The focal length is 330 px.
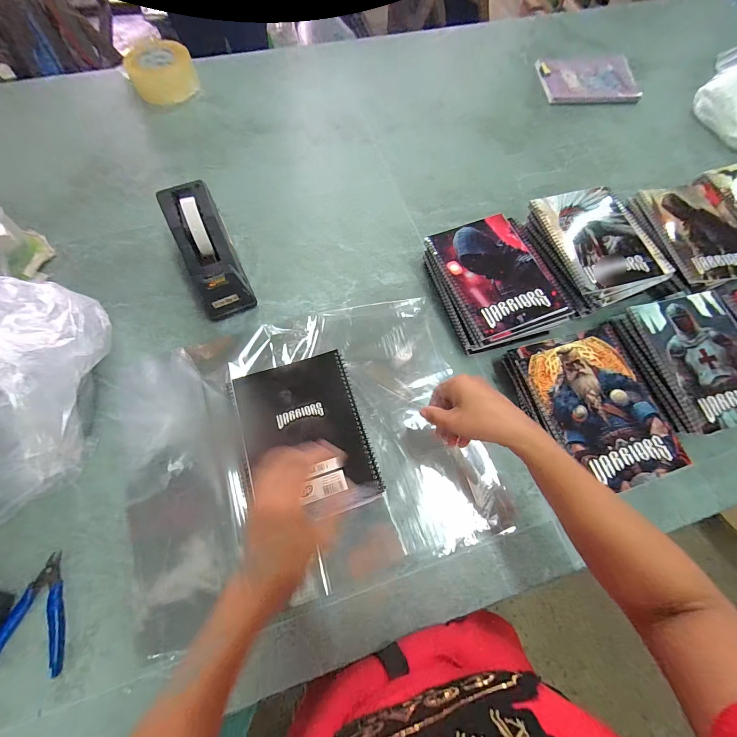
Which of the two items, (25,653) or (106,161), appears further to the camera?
(106,161)

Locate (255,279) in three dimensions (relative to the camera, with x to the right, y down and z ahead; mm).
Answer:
(-198, -156, 577)

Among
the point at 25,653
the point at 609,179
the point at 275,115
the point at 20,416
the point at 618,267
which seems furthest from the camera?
the point at 275,115

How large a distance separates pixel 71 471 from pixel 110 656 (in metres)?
0.229

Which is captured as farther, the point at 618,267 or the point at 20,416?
the point at 618,267

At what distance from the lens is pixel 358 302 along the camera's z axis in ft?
1.851

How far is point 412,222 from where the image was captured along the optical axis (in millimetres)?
635

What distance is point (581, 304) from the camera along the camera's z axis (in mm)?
533

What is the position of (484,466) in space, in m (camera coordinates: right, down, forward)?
(0.166, 0.141, 0.473)

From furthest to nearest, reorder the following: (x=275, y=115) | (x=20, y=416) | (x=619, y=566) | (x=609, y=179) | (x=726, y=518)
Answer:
(x=726, y=518), (x=275, y=115), (x=609, y=179), (x=20, y=416), (x=619, y=566)

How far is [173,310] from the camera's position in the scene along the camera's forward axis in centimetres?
55.0

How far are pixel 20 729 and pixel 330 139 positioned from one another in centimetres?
101.1

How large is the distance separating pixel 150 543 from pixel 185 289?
0.389 metres

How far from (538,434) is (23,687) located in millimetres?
620

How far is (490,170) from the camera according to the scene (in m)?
0.682

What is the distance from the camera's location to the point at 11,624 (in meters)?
0.389

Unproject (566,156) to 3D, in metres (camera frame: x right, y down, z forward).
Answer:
(0.427, -0.457, 0.713)

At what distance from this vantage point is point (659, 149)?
722mm

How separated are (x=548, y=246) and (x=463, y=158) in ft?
0.927

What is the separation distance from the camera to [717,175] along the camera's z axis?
0.624 metres

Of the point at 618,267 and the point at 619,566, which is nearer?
the point at 619,566

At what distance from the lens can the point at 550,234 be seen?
0.548 metres

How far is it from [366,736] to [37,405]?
40.5 cm
